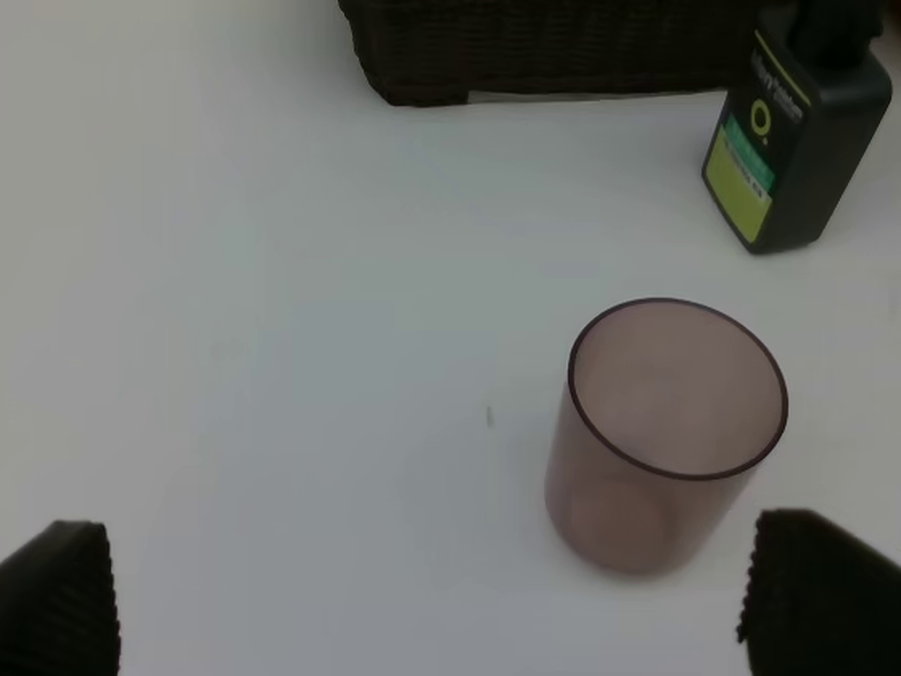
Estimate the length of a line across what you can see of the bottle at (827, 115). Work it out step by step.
Physical span ≈ 5.5 cm
Opposite edges: (747, 84), (873, 134)
Apparent span = √((873 − 747)² + (134 − 84)²) = 136 px
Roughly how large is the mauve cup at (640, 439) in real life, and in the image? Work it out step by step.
Physical span ≈ 10.3 cm
Opposite edges: (565, 540), (730, 319)
Apparent span = √((730 − 565)² + (540 − 319)²) = 276 px
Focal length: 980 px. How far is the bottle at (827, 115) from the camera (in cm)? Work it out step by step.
Distance = focal length × physical span / apparent span = 980 × 5.5 / 136 = 39.6 cm
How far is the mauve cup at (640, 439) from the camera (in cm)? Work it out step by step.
Distance = focal length × physical span / apparent span = 980 × 10.3 / 276 = 36.6 cm
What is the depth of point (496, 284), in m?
0.46
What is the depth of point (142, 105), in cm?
53.9
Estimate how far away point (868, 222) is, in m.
0.49
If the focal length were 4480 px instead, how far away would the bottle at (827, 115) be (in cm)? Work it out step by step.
Distance = focal length × physical span / apparent span = 4480 × 5.5 / 136 = 181.2 cm
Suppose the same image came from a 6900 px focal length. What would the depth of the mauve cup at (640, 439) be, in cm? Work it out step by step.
Distance = focal length × physical span / apparent span = 6900 × 10.3 / 276 = 257.5 cm
